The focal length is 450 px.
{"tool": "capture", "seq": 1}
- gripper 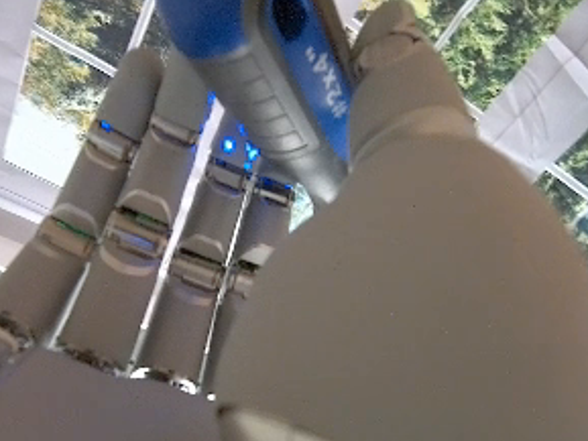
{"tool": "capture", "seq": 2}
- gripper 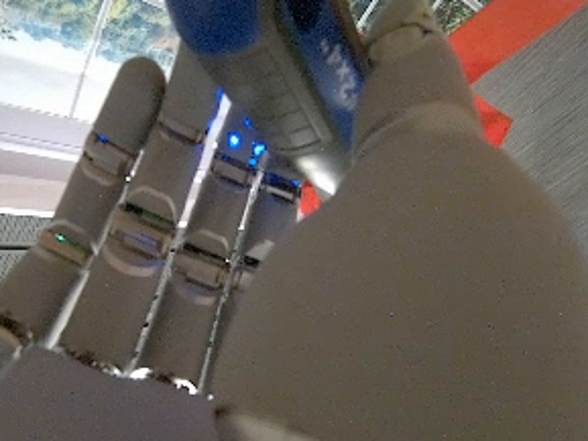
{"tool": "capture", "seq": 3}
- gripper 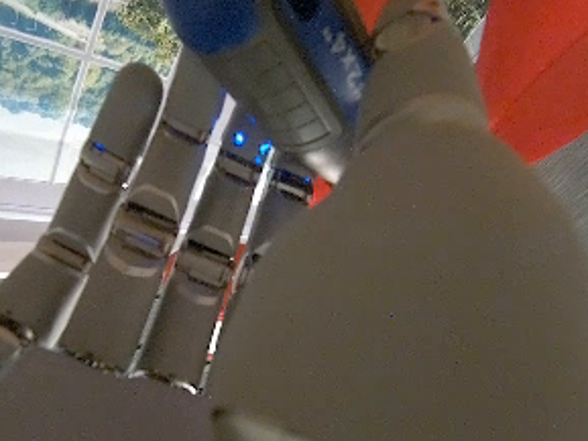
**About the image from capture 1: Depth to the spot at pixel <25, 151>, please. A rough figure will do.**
63cm

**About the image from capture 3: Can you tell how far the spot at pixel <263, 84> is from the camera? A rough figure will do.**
9cm

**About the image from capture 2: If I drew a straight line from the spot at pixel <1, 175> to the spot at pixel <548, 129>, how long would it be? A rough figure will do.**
183cm

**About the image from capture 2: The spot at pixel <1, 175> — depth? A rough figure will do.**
69cm

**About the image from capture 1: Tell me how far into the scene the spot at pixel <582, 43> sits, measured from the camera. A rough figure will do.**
65cm

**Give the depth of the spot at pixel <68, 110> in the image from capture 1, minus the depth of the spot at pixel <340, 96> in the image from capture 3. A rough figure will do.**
50cm

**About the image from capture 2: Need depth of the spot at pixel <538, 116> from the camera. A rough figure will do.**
189cm

